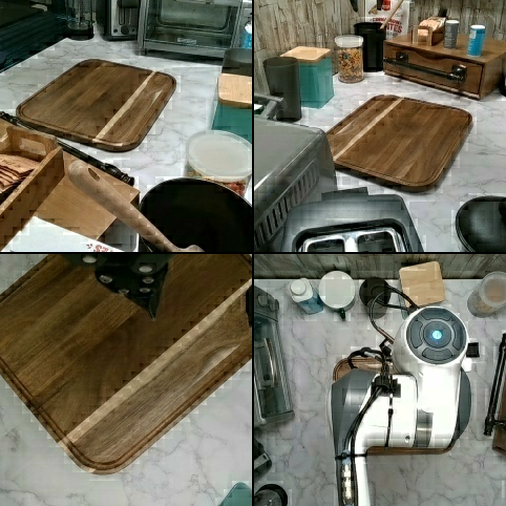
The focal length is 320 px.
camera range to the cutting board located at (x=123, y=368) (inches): 18.4
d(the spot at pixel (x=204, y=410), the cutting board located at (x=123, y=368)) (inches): 5.3
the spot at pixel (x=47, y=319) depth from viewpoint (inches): 18.9
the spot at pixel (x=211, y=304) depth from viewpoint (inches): 18.4
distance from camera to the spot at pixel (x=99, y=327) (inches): 18.6
